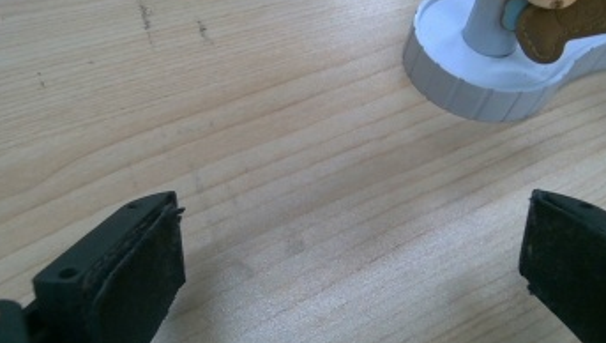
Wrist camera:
- which of pixel (603, 232) and the stand at (481, 71) does the camera see from farther away
- The stand at (481, 71), it's more distant.
- Say the depth of pixel (582, 6).
- Approximately 10.9 centimeters.
- what depth is pixel (32, 43) at
- Looks like 15.6 centimeters.
